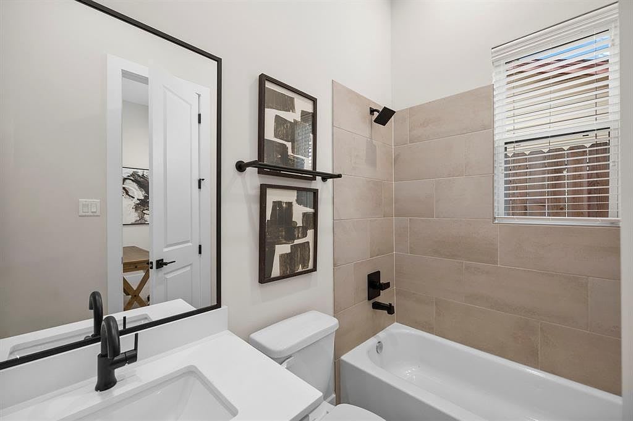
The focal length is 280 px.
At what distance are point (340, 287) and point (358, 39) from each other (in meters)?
1.61

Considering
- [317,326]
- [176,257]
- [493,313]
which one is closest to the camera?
[176,257]

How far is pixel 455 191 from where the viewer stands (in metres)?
1.82

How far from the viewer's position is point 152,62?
976 millimetres

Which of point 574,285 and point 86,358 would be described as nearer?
point 86,358

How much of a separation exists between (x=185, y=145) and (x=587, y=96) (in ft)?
6.38

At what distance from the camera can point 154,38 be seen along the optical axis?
98 centimetres

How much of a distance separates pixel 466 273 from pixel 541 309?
0.40 metres

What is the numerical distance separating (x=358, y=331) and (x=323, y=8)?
1963mm

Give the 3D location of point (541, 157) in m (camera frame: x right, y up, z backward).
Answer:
(1.25, 0.29, -1.58)

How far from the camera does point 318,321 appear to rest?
137 centimetres

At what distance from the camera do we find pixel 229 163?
1.18m

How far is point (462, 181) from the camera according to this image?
1.80 metres

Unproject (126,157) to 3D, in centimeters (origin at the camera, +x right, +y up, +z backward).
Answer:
(-60, 17, -90)

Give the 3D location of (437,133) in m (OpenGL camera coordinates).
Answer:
(0.81, 0.52, -1.90)

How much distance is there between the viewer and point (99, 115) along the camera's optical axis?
33.6 inches

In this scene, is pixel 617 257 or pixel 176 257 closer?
pixel 176 257

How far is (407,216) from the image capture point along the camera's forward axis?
207cm

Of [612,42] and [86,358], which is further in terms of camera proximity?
[612,42]

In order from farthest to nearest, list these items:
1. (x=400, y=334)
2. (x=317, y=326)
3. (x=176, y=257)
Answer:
(x=400, y=334) > (x=317, y=326) > (x=176, y=257)

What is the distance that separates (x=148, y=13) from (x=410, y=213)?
179 centimetres

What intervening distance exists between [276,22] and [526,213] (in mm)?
1692

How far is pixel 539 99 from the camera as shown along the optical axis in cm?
158
